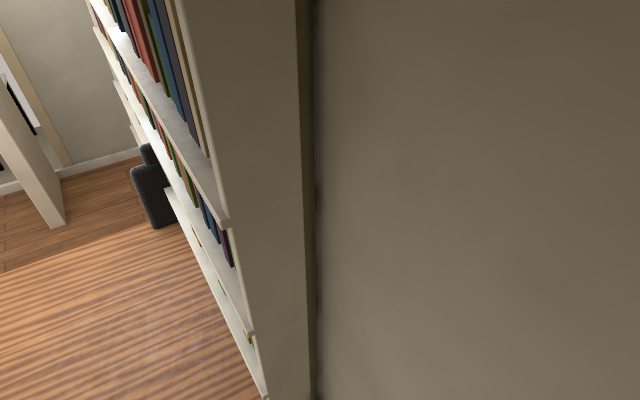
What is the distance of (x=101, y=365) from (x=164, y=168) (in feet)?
3.170

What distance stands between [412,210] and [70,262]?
2.281 metres

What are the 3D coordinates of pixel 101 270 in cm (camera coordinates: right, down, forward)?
(-124.1, 40.0, 219.0)

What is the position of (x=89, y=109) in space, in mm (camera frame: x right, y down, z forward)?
(-2273, -892, 3802)

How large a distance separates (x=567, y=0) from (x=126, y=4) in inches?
50.09

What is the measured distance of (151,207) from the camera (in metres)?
2.310

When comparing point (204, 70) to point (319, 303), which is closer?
point (204, 70)

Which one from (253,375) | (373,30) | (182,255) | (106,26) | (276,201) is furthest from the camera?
(182,255)

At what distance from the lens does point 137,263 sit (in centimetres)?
222.7

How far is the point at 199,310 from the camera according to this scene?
6.551 ft

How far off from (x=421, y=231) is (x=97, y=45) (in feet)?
12.852

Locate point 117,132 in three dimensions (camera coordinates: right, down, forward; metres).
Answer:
(-2.138, -0.713, 4.071)

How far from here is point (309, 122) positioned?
838 mm

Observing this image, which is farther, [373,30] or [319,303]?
[319,303]

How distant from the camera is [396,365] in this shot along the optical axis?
919 millimetres

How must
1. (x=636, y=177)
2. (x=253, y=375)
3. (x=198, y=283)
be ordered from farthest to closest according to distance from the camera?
1. (x=198, y=283)
2. (x=253, y=375)
3. (x=636, y=177)

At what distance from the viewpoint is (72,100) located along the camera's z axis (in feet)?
12.069

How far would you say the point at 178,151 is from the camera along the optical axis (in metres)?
0.994

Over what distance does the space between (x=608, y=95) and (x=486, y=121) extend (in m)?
0.131

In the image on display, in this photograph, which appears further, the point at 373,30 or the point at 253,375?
the point at 253,375

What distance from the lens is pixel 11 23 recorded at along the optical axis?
3.130m

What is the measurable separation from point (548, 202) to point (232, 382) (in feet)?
5.460

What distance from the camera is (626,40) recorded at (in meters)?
0.310
